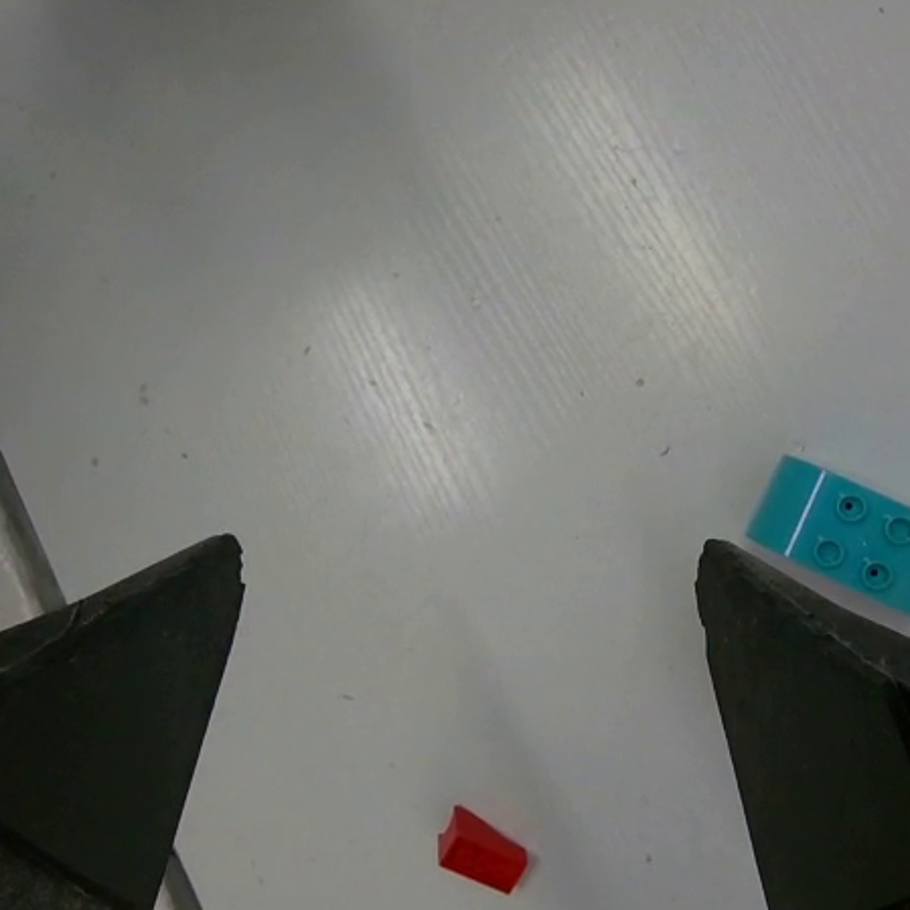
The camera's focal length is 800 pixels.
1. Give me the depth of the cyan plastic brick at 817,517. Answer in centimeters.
25.7
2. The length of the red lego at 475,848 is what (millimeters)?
34
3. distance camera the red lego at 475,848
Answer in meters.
0.308
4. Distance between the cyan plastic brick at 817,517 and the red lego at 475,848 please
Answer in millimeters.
181
